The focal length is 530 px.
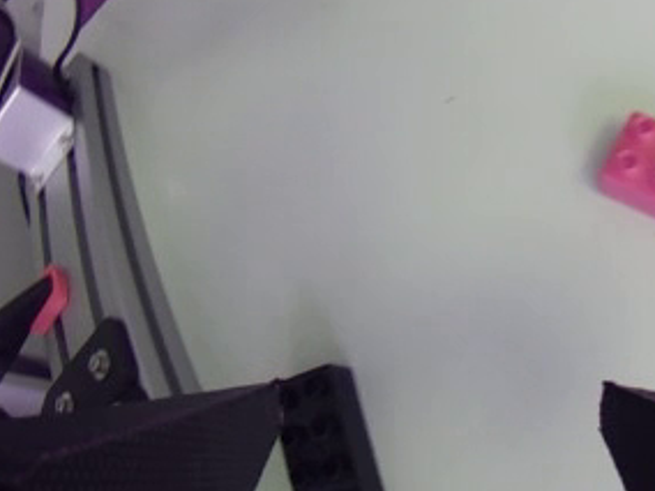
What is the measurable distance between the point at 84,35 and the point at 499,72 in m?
0.486

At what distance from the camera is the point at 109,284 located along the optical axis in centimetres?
26.3

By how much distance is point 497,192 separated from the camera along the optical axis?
207 millimetres

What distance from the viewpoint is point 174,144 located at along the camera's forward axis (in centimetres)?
33.5

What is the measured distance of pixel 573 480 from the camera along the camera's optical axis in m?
0.158

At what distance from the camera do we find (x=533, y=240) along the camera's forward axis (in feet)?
0.632

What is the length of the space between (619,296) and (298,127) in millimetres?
182

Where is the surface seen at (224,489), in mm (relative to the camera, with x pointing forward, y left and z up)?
(90, 21, -45)

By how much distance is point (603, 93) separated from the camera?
195 mm

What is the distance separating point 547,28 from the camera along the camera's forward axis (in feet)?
0.717

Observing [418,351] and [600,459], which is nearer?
[600,459]

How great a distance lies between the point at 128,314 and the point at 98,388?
40mm

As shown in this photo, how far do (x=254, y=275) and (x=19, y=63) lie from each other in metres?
0.247

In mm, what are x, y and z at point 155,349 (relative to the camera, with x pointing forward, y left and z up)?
(255, 89, -51)

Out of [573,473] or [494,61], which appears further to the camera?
[494,61]

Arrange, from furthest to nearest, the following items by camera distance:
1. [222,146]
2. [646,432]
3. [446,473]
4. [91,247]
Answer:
[222,146] > [91,247] > [446,473] > [646,432]

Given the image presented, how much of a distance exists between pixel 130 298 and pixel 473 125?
0.622ft

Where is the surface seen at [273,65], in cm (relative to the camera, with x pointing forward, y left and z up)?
(30.7, 3.6, 10.8)

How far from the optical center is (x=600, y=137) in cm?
19.0

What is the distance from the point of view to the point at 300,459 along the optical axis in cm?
19.6

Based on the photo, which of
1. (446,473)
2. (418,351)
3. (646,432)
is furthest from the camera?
(418,351)

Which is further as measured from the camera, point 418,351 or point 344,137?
point 344,137

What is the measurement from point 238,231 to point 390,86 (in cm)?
10.8
